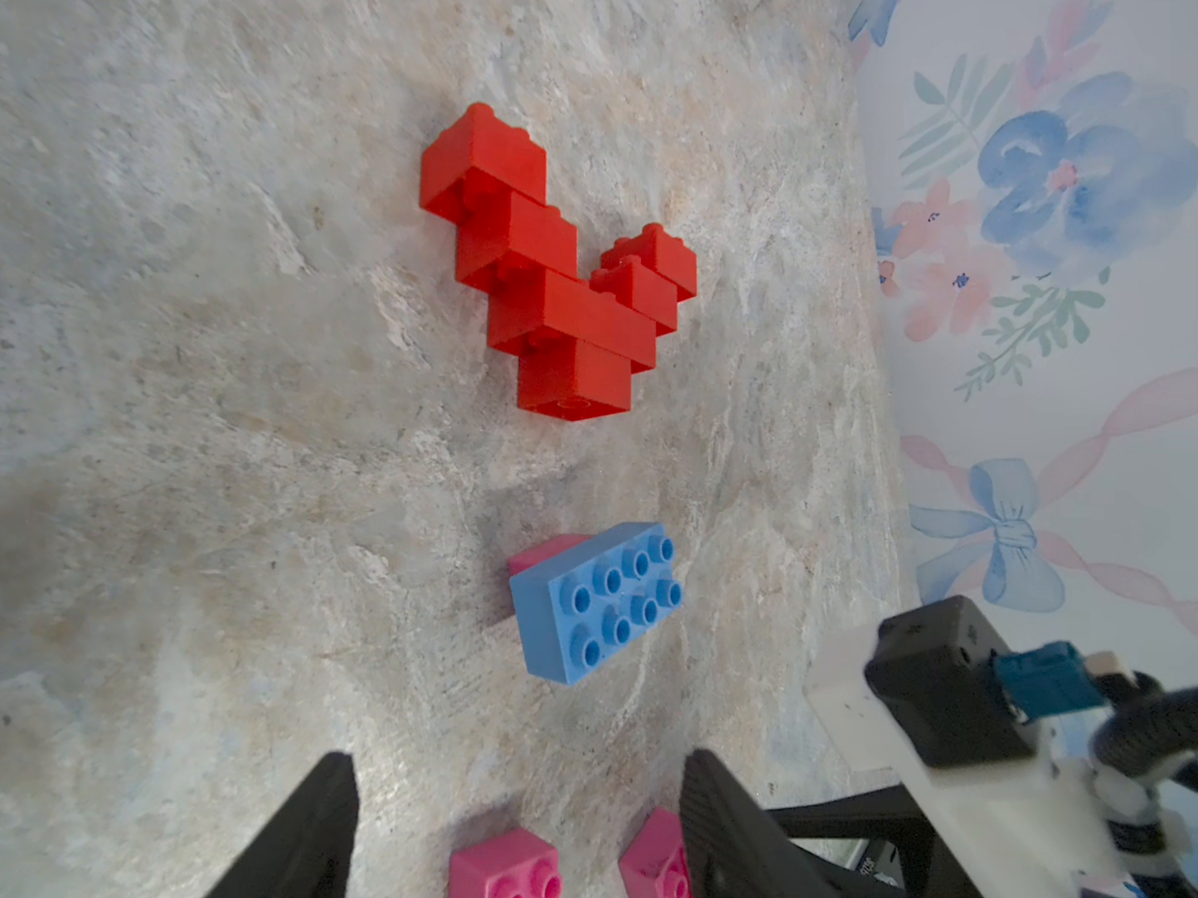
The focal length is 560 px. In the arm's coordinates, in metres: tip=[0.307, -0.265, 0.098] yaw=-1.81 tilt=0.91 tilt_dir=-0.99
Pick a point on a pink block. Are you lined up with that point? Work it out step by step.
Pink block: at (502, 872)
Going straight down, the gripper lands at: (327, 683)
Offset right in the picture ≈ 0.052 m
Offset up in the picture ≈ -0.058 m
Picture right, in the arm's axes = (cos(yaw), sin(yaw)) = (cos(-1.81), sin(-1.81)) = (-0.237, -0.972)
Picture up, in the arm's axes = (-sin(yaw), cos(yaw)) = (0.972, -0.237)
Move = offset right · picture right + offset up · picture up = 0.052 · (-0.237, -0.972) + (-0.058) · (0.972, -0.237) = (-0.069, -0.037) m
Target = tip + move = (0.307, -0.265) + (-0.069, -0.037) = (0.238, -0.302) m
Length of the move = √((-0.069)² + (-0.037)²) = 0.078 m
Lined up (within 0.02 m)? 0.078 ≥ 0.02, so no
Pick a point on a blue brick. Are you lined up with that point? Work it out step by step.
Blue brick: at (585, 600)
Going straight down, the gripper lands at: (327, 683)
Offset right in the picture ≈ 0.064 m
Offset up in the picture ≈ 0.019 m
Picture right, in the arm's axes = (cos(yaw), sin(yaw)) = (cos(-1.81), sin(-1.81)) = (-0.237, -0.972)
Picture up, in the arm's axes = (-sin(yaw), cos(yaw)) = (0.972, -0.237)
Move = offset right · picture right + offset up · picture up = 0.064 · (-0.237, -0.972) + 0.019 · (0.972, -0.237) = (0.003, -0.067) m
Target = tip + move = (0.307, -0.265) + (0.003, -0.067) = (0.310, -0.332) m
Length of the move = √(0.003² + (-0.067)²) = 0.067 m
Lined up (within 0.02 m)? 0.067 ≥ 0.02, so no
